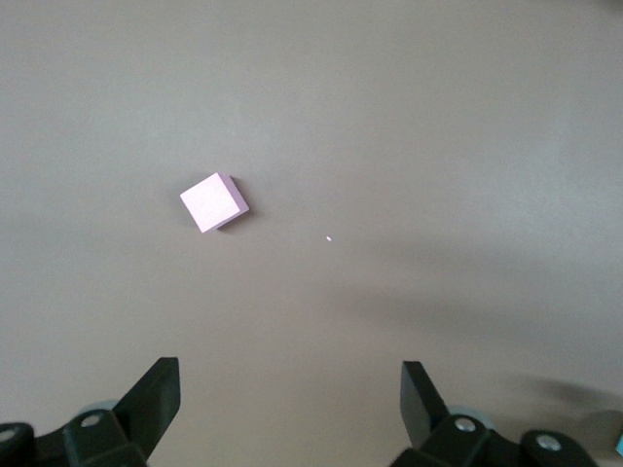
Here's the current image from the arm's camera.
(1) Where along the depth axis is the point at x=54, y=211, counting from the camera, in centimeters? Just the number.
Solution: 58.0
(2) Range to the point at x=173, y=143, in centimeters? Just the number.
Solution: 55.9
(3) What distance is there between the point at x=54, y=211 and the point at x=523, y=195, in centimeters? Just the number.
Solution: 70.9
